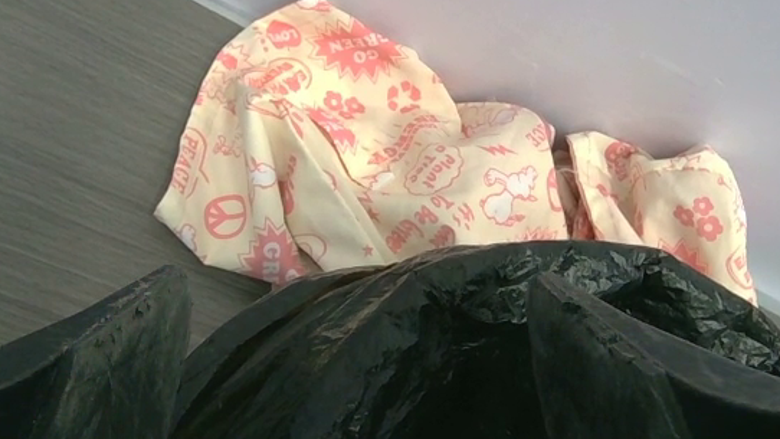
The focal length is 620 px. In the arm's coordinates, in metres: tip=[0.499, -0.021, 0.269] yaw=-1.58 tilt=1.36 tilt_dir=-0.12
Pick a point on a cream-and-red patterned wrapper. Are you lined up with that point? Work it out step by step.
Cream-and-red patterned wrapper: at (338, 169)
Going straight down, the gripper lands at: (166, 414)
Error right in the image ≈ 0.074 m
Error up in the image ≈ 0.143 m
Image right, in the arm's axes = (cos(yaw), sin(yaw)) = (cos(-1.58), sin(-1.58)) = (-0.009, -1.000)
Image up, in the arm's axes = (-sin(yaw), cos(yaw)) = (1.000, -0.009)
Move = error right · image right + error up · image up = 0.074 · (-0.009, -1.000) + 0.143 · (1.000, -0.009) = (0.142, -0.075) m
New position = tip + move = (0.499, -0.021) + (0.142, -0.075) = (0.641, -0.096) m
Distance to move = √(0.142² + (-0.075)²) = 0.161 m
Lined up (within 0.02 m)? 0.161 ≥ 0.02, so no
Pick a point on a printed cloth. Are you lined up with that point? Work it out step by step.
Printed cloth: at (665, 205)
Going straight down, the gripper lands at: (166, 414)
Error right in the image ≈ 0.298 m
Error up in the image ≈ 0.143 m
Image right, in the arm's axes = (cos(yaw), sin(yaw)) = (cos(-1.58), sin(-1.58)) = (-0.009, -1.000)
Image up, in the arm's axes = (-sin(yaw), cos(yaw)) = (1.000, -0.009)
Move = error right · image right + error up · image up = 0.298 · (-0.009, -1.000) + 0.143 · (1.000, -0.009) = (0.140, -0.299) m
New position = tip + move = (0.499, -0.021) + (0.140, -0.299) = (0.639, -0.320) m
Distance to move = √(0.140² + (-0.299)²) = 0.330 m
Lined up (within 0.02 m)? 0.330 ≥ 0.02, so no
